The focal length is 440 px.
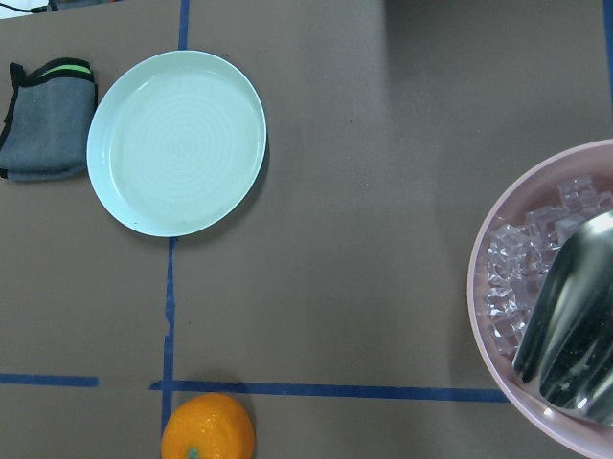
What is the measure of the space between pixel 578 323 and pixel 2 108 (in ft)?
1.975

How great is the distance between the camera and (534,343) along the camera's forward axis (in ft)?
0.959

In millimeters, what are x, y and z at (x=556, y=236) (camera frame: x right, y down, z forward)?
(184, 6, 329)

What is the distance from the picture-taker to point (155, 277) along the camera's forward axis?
1.431 feet

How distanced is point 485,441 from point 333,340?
5.75 inches

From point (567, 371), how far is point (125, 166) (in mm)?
426

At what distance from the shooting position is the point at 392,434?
14.75 inches

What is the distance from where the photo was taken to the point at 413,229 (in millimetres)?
396

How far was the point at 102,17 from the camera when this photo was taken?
49.5 cm

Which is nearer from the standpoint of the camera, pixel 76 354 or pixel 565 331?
pixel 565 331

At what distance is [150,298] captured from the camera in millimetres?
434

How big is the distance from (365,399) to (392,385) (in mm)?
26

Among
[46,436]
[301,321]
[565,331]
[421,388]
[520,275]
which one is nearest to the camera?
[565,331]

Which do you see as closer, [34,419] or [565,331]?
[565,331]

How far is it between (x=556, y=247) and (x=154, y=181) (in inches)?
14.37

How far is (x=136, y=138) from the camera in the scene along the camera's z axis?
458 mm

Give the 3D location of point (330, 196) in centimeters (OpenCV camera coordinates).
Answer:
(2.2, -3.0, 41.4)

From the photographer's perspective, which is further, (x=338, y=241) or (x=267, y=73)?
(x=267, y=73)

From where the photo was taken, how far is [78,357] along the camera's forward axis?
439 millimetres

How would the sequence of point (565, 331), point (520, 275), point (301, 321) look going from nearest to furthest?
point (565, 331) < point (520, 275) < point (301, 321)

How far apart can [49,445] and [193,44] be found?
1.411ft

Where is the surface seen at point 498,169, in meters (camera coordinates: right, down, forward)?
(0.167, -0.051, 0.389)

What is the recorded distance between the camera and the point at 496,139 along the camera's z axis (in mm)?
393
